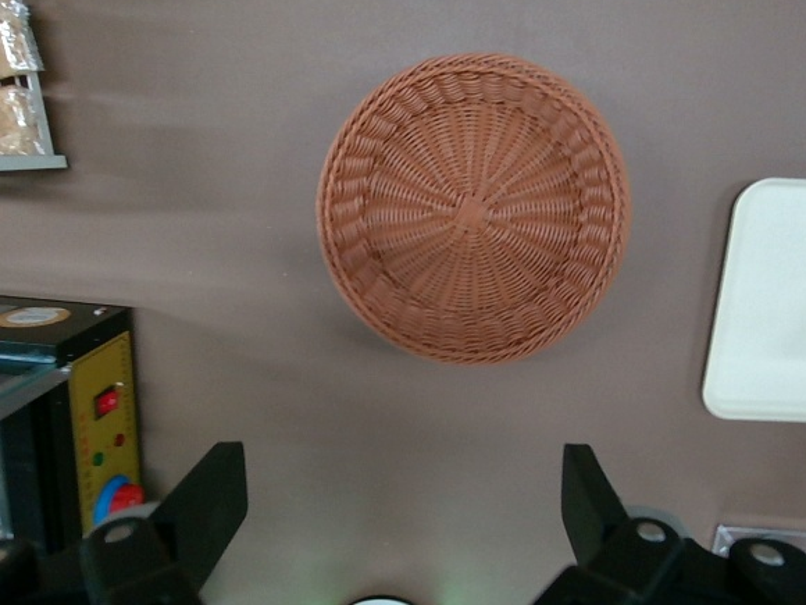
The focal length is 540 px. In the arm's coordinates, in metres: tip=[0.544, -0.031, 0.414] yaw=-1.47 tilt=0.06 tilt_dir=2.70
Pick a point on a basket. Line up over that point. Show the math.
Basket: at (474, 191)
Spot straight below the gripper: (446, 244)
Offset right in the image ≈ 0.029 m
Offset up in the image ≈ 0.053 m
Image right, in the arm's axes = (cos(yaw), sin(yaw)) = (cos(-1.47), sin(-1.47)) = (0.101, -0.995)
Image up, in the arm's axes = (-sin(yaw), cos(yaw)) = (0.995, 0.101)
Move = offset right × image right + offset up × image up = 0.029 × (0.101, -0.995) + 0.053 × (0.995, 0.101) = (0.056, -0.024) m
Goal = tip + move = (0.544, -0.031) + (0.056, -0.024) = (0.600, -0.055) m
Length of the move = √(0.056² + (-0.024)²) = 0.061 m
Lined up before moving (within 0.02 m)? 0.061 ≥ 0.02, so no
